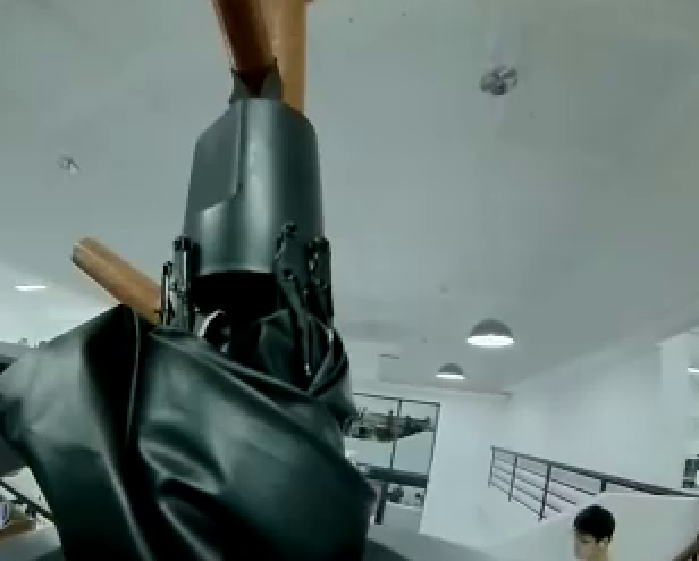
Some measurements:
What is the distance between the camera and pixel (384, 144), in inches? 123.2 inches
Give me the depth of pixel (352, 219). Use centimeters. 417.8 centimeters
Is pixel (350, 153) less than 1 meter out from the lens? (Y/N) N
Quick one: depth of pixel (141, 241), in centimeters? 400.1 centimeters
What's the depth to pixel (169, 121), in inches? 105.4 inches
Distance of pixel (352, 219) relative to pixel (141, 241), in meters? 2.726 meters
